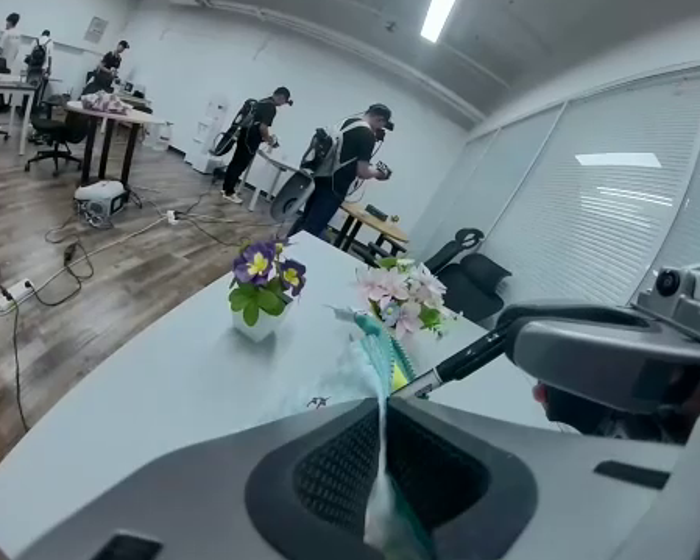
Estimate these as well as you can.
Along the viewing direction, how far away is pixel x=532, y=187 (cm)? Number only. 118.6
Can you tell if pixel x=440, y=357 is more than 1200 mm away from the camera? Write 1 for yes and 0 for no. 0
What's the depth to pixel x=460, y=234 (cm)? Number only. 152.2
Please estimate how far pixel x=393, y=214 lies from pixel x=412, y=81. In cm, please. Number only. 202.1
